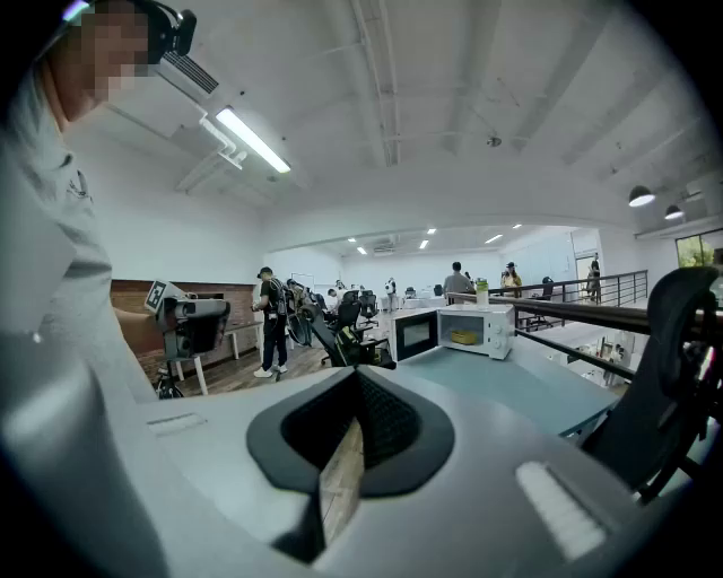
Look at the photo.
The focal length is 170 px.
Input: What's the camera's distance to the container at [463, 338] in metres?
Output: Roughly 0.92 meters.
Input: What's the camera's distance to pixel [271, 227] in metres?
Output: Roughly 3.49 meters.
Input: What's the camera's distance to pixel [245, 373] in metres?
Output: Roughly 2.30 meters.
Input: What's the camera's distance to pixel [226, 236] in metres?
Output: Roughly 2.70 meters.
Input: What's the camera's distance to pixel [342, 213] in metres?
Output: Roughly 3.10 meters.
